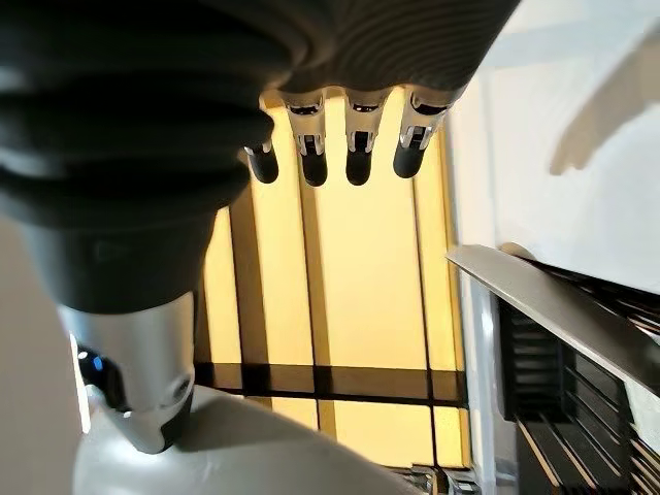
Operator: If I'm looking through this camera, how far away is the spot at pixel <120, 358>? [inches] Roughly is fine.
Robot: ~3 inches
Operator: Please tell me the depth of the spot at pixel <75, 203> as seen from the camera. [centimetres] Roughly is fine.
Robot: ~5 centimetres
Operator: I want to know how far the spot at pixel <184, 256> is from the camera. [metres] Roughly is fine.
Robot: ~0.07 metres
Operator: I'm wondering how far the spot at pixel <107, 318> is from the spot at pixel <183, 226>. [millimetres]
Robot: ~25 millimetres
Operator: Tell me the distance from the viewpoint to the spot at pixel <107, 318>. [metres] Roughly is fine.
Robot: ~0.07 metres
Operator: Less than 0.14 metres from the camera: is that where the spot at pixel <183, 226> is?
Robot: yes
